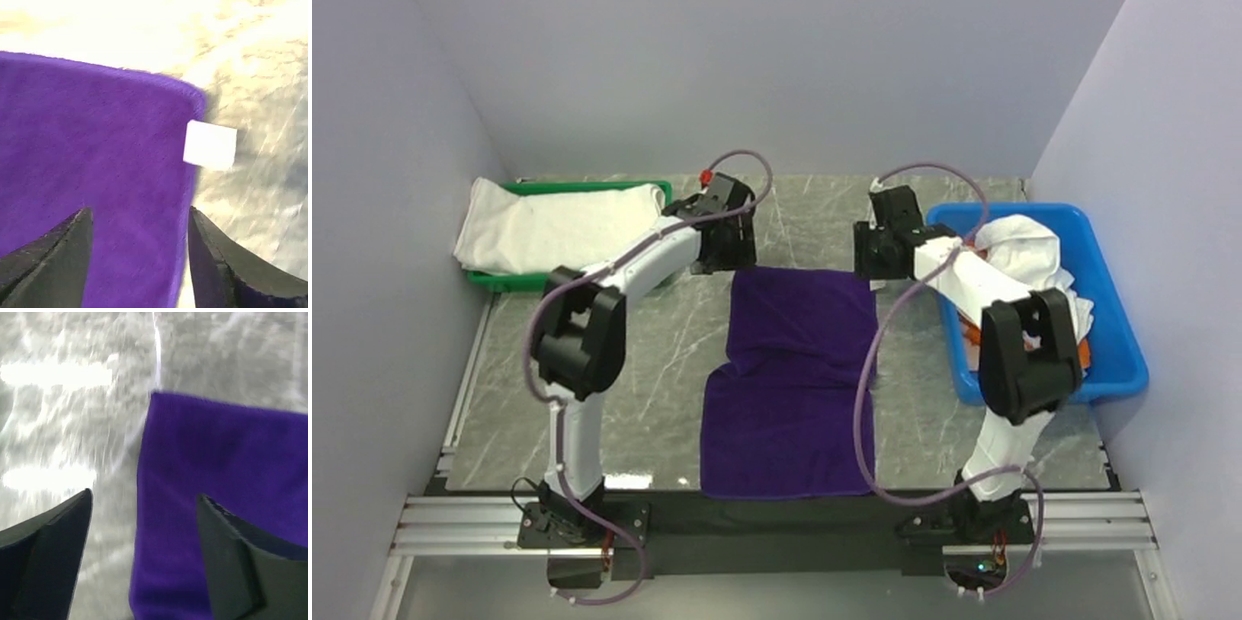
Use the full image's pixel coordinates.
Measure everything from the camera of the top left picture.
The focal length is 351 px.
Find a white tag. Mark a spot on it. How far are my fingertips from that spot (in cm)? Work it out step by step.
Where the fingertips would meet: at (138, 217), depth ≈ 14.9 cm
White tag: at (210, 145), depth ≈ 22.1 cm
Ahead = object depth - fingertip depth = 22.1 - 14.9 = 7.2 cm
Right of the fingertips ≈ 4.3 cm
Down from the fingertips ≈ -3.7 cm
Straight-line distance = √(ahead² + right² + down²) = √(7.2² + 4.3² + (-3.7)²) = 9.2 cm
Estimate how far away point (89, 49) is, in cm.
21.5
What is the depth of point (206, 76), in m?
0.21
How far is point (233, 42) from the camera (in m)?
0.21
